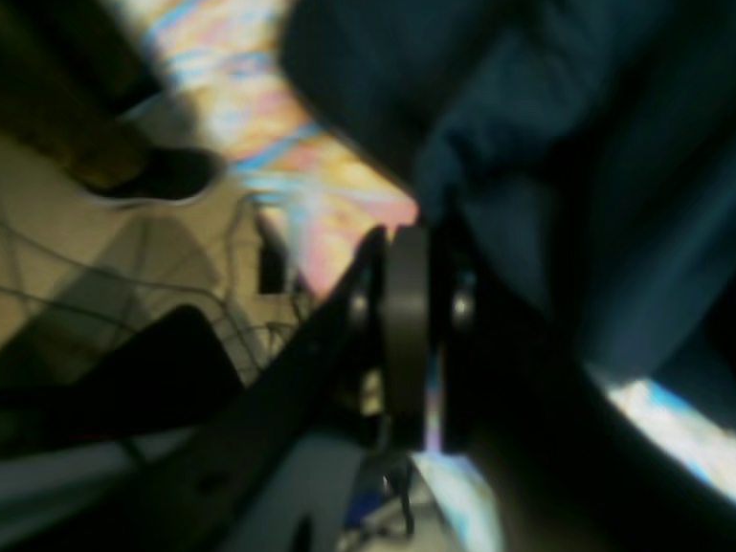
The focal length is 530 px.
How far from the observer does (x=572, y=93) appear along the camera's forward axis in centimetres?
13.9

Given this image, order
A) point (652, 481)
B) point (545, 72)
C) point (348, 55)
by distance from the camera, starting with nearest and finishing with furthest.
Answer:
point (652, 481)
point (545, 72)
point (348, 55)

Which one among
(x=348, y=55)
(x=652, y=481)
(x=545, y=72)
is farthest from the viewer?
(x=348, y=55)

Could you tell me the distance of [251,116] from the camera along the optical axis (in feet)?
0.68

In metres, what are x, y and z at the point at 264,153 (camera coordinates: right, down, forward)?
(-0.037, -0.045, 0.200)

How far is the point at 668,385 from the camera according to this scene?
145mm

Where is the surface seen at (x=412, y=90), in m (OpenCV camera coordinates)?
(0.015, -0.060, 0.172)

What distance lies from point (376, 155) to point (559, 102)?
0.06 meters

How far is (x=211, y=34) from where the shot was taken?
8.66 inches

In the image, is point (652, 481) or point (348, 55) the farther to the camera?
point (348, 55)

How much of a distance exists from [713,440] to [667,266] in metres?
0.06

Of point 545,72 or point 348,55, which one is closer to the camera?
point 545,72

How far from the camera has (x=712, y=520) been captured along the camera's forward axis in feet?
0.15

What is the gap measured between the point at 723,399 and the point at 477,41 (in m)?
0.13

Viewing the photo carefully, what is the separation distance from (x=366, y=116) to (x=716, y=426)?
5.72 inches

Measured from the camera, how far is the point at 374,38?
0.582 feet

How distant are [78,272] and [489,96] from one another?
115.5 centimetres

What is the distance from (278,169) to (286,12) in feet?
0.19

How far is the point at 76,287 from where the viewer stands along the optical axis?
43.99 inches

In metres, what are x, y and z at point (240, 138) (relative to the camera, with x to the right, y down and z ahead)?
(-0.047, -0.052, 0.207)

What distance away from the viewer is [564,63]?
0.456 ft

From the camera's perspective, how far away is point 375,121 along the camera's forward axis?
0.18 metres
